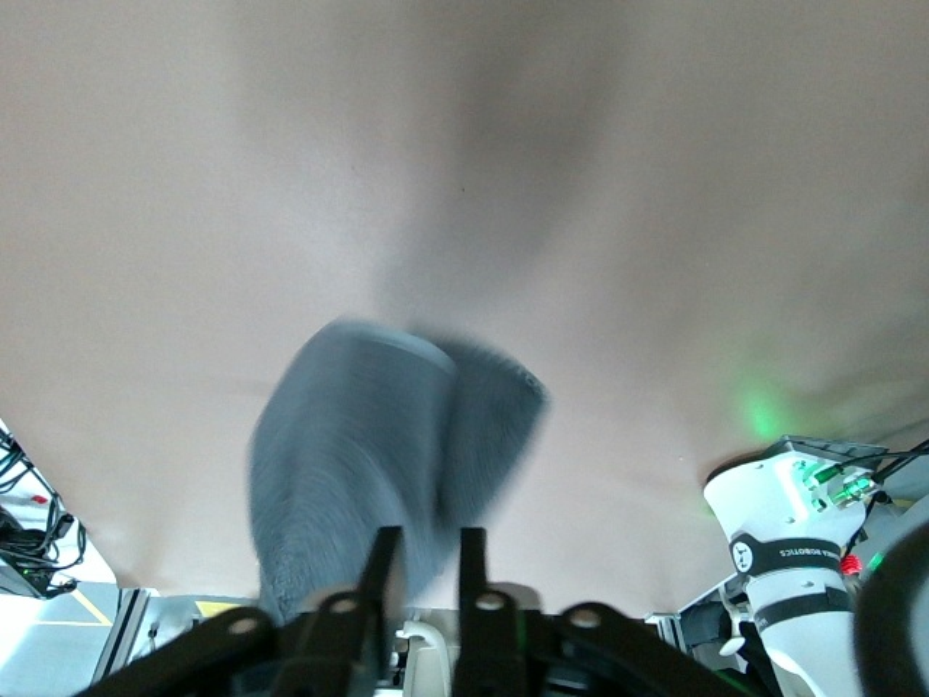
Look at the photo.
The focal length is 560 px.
### Please give the three-axis offset from the jaws to the towel at pixel x=388, y=427. I need it in inches.
left: 0.8 in; up: 0.8 in; forward: 2.7 in

